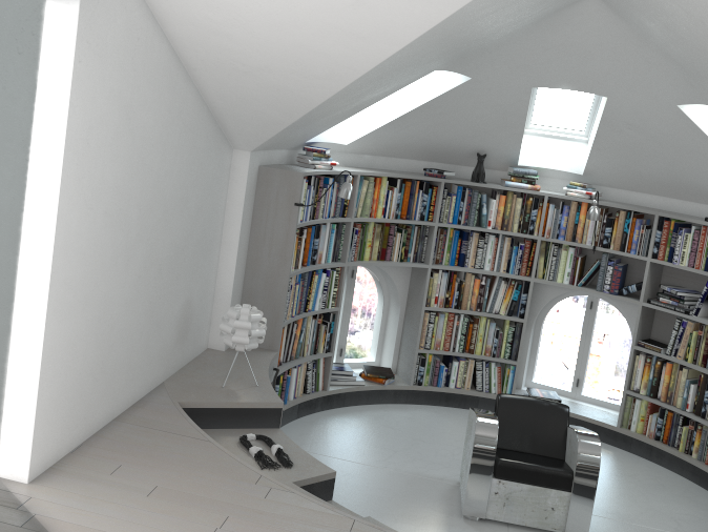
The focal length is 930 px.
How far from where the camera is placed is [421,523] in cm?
621

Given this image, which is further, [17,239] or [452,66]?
[452,66]

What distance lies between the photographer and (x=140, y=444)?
4.96m

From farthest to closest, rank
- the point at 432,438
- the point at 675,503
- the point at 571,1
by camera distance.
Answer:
the point at 432,438
the point at 675,503
the point at 571,1

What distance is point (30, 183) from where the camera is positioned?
4.08 metres

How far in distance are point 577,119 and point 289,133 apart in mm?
15488

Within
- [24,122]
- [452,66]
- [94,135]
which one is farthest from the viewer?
[452,66]

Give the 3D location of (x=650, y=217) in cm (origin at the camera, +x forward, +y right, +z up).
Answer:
(827, 258, 43)

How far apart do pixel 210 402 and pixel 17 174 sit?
2.17 metres

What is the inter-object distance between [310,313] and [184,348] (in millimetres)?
1475

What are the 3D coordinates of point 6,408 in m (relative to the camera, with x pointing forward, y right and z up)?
(4.27, -1.60, -0.66)

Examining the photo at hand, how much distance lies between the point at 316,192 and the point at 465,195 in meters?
1.66

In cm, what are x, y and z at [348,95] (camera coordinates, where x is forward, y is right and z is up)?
(567, -3, 105)

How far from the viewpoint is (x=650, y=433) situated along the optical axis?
8.08m

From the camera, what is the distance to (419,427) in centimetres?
799

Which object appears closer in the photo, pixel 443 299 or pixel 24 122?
pixel 24 122

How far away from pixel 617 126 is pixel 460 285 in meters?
1.96

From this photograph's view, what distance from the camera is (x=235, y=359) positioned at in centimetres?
670

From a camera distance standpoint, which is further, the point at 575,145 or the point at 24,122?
the point at 575,145

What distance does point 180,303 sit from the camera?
237 inches

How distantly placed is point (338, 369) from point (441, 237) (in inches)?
58.5

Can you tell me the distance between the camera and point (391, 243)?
816 centimetres

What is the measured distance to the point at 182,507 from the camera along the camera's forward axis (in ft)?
14.2
